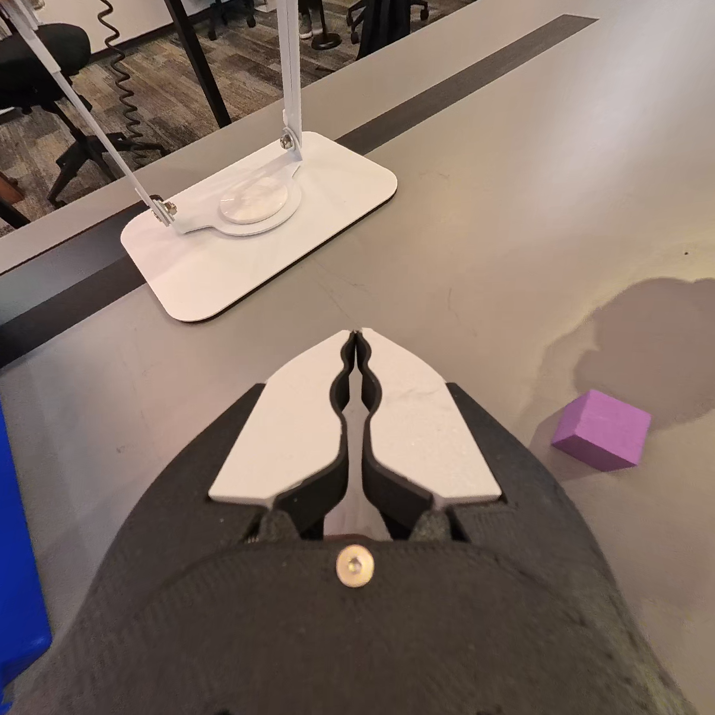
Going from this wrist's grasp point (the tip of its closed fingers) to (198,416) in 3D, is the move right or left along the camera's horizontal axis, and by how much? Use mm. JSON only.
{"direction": "left", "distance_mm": 99}

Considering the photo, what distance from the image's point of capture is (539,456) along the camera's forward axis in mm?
154

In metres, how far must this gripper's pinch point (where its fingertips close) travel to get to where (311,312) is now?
0.083

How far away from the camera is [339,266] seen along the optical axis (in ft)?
0.766

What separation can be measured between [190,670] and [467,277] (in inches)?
8.82

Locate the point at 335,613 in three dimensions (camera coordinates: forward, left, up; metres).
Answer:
(0.044, 0.003, -0.037)

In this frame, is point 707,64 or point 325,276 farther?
point 707,64

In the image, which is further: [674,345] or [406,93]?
[406,93]

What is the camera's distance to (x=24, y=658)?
0.127 meters

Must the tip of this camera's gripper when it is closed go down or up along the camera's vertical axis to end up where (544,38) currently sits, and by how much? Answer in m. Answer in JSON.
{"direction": "up", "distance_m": 0.394}

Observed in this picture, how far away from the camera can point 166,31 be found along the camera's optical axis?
300.4 cm

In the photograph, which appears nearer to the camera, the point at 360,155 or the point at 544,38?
the point at 360,155

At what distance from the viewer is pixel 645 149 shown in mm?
256

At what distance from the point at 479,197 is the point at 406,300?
125mm

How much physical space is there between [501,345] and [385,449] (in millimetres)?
142

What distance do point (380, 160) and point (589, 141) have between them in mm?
188

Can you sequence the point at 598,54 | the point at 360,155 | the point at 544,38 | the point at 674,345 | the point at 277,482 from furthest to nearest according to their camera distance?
1. the point at 544,38
2. the point at 598,54
3. the point at 360,155
4. the point at 674,345
5. the point at 277,482

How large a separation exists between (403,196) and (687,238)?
0.205 meters

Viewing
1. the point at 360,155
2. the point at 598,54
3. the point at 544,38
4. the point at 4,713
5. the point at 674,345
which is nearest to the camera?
the point at 4,713

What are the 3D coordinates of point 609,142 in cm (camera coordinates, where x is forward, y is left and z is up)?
(26.6, -22.4, 19.1)

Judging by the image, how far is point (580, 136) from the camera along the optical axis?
0.905 feet

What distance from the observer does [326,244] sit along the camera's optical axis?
0.247 m

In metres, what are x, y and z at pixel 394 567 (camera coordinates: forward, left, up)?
(0.049, -0.006, -0.034)

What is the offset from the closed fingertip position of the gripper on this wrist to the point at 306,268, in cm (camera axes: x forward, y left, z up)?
(9.3, 4.0, 6.0)

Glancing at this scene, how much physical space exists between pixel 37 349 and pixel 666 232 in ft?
1.535

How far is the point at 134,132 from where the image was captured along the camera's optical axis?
204.7 cm

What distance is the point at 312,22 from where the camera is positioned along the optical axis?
2.657 metres
